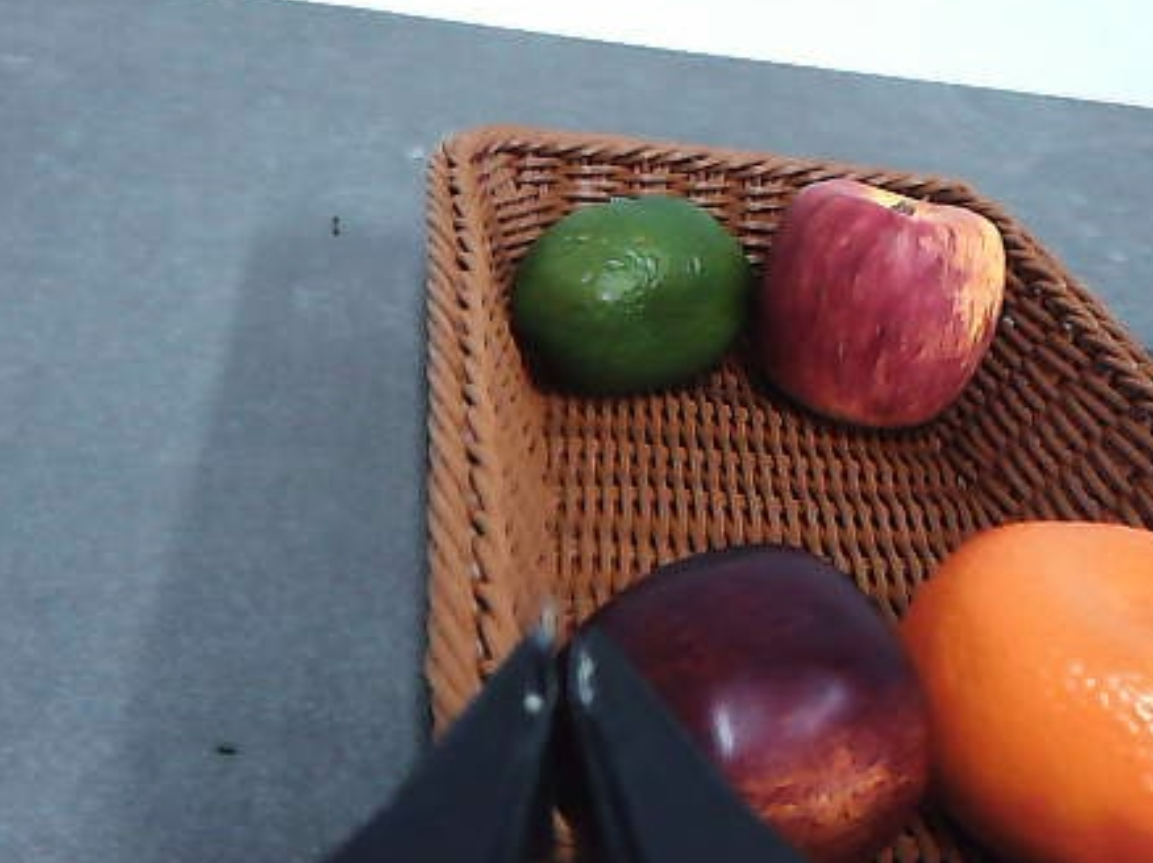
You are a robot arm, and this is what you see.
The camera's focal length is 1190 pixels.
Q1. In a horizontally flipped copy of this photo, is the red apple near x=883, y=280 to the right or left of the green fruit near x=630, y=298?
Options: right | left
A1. left

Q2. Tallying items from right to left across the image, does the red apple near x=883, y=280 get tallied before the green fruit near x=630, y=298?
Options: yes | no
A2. yes

